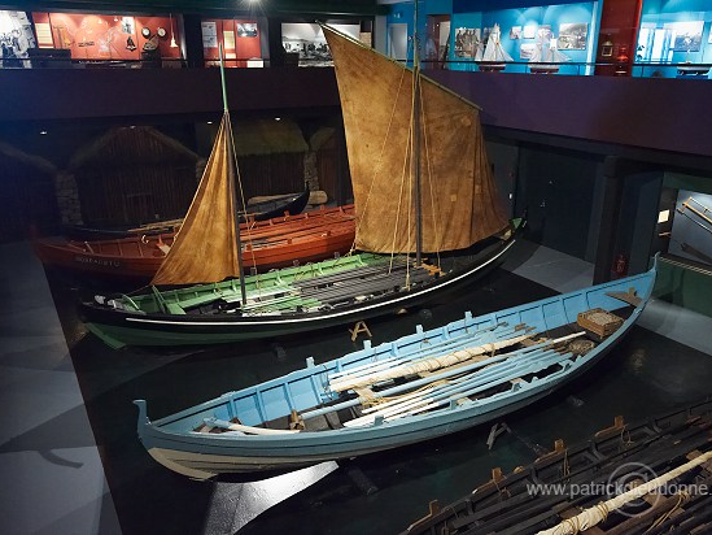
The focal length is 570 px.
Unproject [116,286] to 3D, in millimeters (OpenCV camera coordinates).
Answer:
(-5474, 430, 13214)

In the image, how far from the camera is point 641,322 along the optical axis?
1161 centimetres

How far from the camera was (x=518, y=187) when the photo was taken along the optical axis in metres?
17.1

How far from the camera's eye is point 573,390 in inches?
368

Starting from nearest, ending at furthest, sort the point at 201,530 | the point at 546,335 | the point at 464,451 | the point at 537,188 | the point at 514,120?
1. the point at 201,530
2. the point at 464,451
3. the point at 546,335
4. the point at 514,120
5. the point at 537,188

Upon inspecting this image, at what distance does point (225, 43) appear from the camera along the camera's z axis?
18.2m

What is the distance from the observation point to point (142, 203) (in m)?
17.8

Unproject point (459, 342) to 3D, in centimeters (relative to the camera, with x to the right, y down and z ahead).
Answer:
(165, 119, 907)

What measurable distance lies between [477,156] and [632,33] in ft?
17.4

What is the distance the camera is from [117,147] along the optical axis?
56.1ft

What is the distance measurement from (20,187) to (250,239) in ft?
24.2

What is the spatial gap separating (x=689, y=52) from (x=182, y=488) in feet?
44.1

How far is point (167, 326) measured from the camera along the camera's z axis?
9806mm

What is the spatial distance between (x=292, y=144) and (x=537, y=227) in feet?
28.3

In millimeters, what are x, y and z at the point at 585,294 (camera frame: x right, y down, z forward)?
(4299, 498, 10618)

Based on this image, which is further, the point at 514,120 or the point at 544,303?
the point at 514,120

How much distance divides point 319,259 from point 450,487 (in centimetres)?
750

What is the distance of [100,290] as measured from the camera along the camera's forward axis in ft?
43.9

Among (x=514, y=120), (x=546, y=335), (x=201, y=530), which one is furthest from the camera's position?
(x=514, y=120)

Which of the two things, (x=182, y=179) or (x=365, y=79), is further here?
(x=182, y=179)

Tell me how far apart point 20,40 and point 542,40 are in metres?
14.0

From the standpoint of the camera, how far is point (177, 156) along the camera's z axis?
702 inches

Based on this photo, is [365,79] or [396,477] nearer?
[396,477]
